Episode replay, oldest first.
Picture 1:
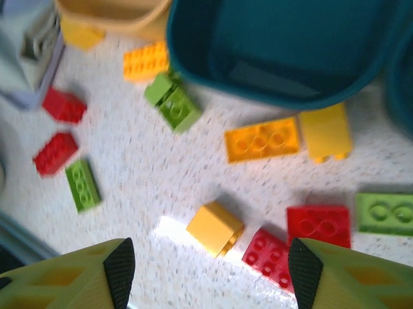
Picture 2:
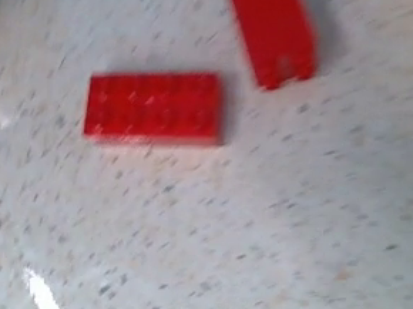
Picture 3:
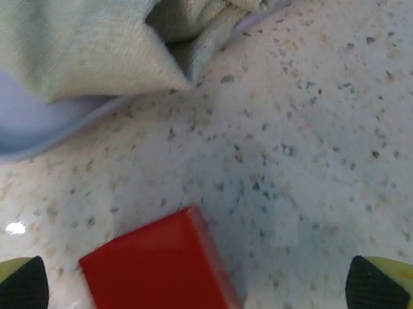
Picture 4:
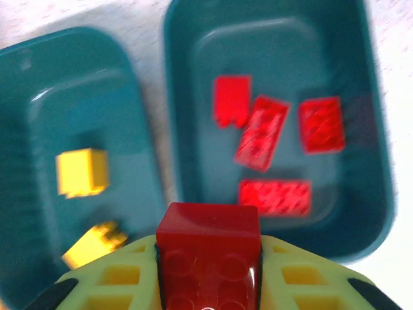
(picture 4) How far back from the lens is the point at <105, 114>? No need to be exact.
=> About 28 centimetres.
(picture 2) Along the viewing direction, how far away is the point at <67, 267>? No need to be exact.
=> It's 27 centimetres away.
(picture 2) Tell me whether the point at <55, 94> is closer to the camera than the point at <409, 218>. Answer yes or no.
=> No
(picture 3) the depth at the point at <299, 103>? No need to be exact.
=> 13 centimetres or so.
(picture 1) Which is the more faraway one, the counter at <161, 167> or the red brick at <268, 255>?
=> I'd go with the counter.
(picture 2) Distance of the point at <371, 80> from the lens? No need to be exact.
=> Approximately 26 centimetres.
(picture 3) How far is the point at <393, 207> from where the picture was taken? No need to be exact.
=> The point at <393, 207> sits about 12 centimetres away.
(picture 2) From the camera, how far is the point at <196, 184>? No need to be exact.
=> The camera is 27 centimetres from the point at <196, 184>.
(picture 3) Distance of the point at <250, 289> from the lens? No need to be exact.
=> It's 12 centimetres away.
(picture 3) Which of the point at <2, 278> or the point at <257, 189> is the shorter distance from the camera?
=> the point at <2, 278>
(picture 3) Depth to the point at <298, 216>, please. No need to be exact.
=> Close to 12 centimetres.
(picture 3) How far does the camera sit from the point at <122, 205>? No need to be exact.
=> Around 13 centimetres.
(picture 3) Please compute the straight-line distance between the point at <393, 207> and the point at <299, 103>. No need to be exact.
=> About 4 centimetres.
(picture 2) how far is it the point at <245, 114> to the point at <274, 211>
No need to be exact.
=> 5 centimetres or so.
